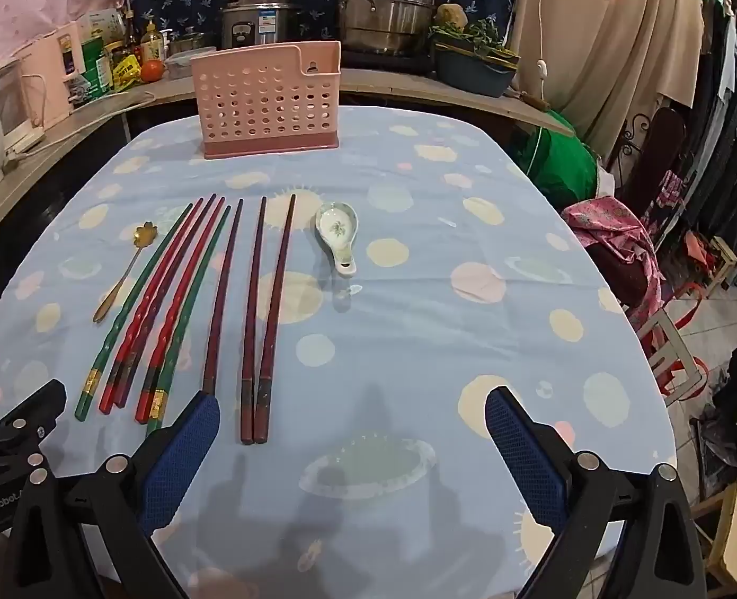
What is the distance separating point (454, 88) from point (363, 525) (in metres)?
0.88

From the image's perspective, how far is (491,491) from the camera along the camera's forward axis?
154 millimetres

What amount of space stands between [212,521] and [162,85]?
0.96 m

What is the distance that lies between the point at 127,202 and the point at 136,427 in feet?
0.93

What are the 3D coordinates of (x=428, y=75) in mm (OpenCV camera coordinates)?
(174, -618, 745)

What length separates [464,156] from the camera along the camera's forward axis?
0.43 metres

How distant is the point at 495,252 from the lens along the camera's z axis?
28.7 cm

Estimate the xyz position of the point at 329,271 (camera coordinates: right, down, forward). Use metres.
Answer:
(-0.030, -0.022, 0.253)

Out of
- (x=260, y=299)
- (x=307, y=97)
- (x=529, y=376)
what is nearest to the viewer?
(x=529, y=376)

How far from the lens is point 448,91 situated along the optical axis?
642 millimetres

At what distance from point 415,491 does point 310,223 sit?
23.4 centimetres

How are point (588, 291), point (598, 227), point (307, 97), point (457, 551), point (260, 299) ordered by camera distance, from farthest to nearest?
1. point (598, 227)
2. point (307, 97)
3. point (588, 291)
4. point (260, 299)
5. point (457, 551)

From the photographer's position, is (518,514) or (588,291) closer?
(518,514)

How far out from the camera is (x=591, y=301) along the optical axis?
0.857ft

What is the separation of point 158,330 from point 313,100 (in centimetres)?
31.4

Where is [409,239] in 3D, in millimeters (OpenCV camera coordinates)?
(36, -53, 284)

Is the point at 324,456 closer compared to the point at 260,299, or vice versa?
the point at 324,456

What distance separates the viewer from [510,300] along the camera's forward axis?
249 mm

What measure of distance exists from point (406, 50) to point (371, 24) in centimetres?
12.6

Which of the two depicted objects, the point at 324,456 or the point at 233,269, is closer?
the point at 324,456

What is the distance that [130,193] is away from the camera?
31.5cm

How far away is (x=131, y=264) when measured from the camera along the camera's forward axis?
240 mm

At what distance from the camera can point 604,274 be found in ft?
2.74
